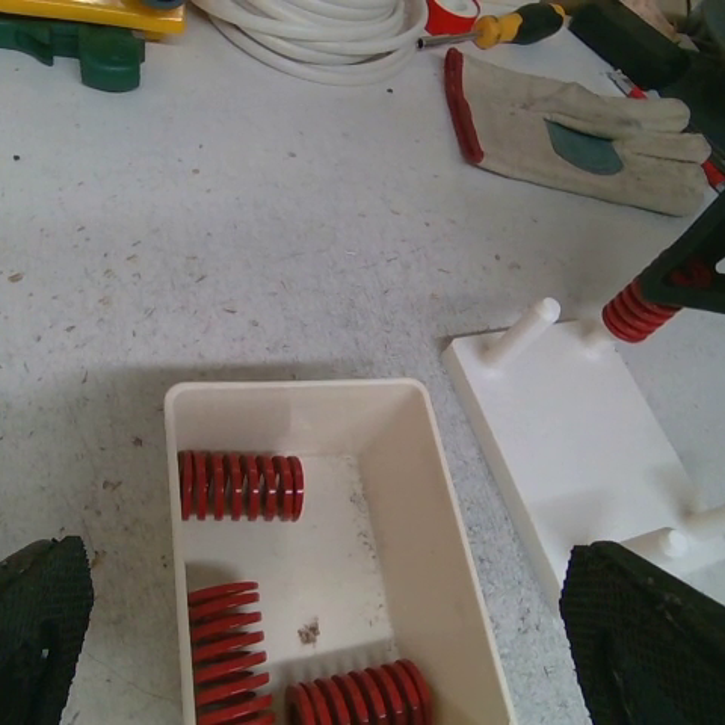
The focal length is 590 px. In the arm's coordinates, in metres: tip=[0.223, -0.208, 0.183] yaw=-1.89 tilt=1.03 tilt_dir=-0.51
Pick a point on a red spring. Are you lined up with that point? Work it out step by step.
Red spring: at (262, 487)
Going straight down, the gripper lands at: (219, 663)
Gap right in the image ≈ 0.012 m
Gap up in the image ≈ 0.070 m
Image right, in the arm's axes = (cos(yaw), sin(yaw)) = (cos(-1.89), sin(-1.89)) = (-0.314, -0.949)
Image up, in the arm's axes = (-sin(yaw), cos(yaw)) = (0.949, -0.314)
Move = gap right * image right + gap up * image up = 0.012 * (-0.314, -0.949) + 0.070 * (0.949, -0.314) = (0.063, -0.033) m
New position = tip + move = (0.223, -0.208) + (0.063, -0.033) = (0.286, -0.241) m
Distance to move = sqrt(0.063^2 + (-0.033)^2) = 0.071 m
Lined up (within 0.02 m)? 0.071 >= 0.02, so no
